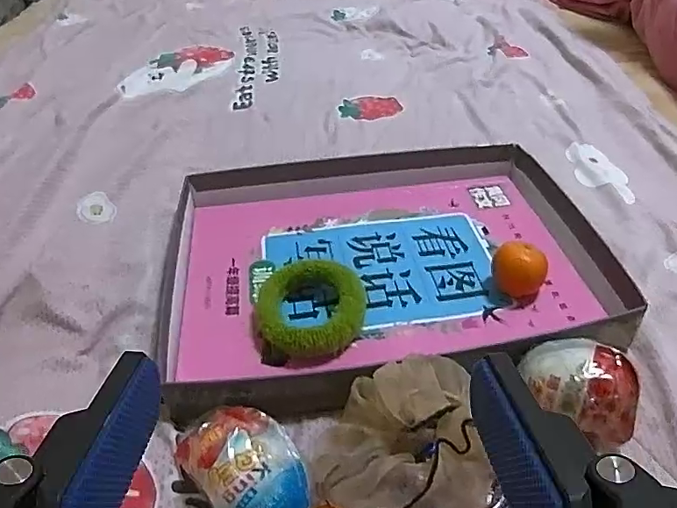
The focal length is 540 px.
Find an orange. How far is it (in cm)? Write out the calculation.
Position in the image: (521, 270)
Endpoints: (501, 297), (535, 245)
Size in pixels = sqrt((535 - 501)^2 + (297 - 245)^2) = 62 px
Physical size: about 4.2 cm
Depth = focal length * physical size / size in pixels = 540 * 4.2 / 62 = 36.6 cm
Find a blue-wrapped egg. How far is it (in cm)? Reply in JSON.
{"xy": [245, 472], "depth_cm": 22.6}
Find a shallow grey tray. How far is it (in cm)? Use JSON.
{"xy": [591, 248], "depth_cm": 36.9}
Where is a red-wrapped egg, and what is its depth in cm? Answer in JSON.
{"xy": [584, 391], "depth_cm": 24.8}
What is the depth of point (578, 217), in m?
0.387
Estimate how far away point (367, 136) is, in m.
0.556
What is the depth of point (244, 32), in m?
0.789
